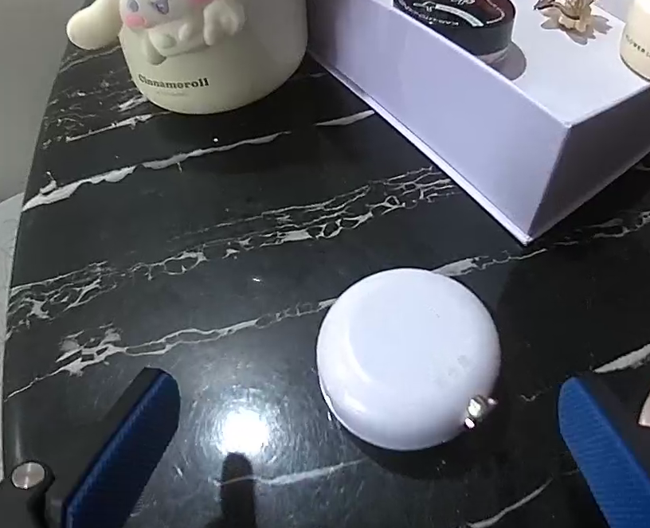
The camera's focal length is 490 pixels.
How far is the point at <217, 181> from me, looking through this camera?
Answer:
0.21 m
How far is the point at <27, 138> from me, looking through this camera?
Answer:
0.59 m
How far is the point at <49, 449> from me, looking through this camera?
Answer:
0.15 m
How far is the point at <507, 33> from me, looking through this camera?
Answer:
0.22 m
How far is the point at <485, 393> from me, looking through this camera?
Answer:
0.12 m
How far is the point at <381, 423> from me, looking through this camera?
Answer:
0.11 m
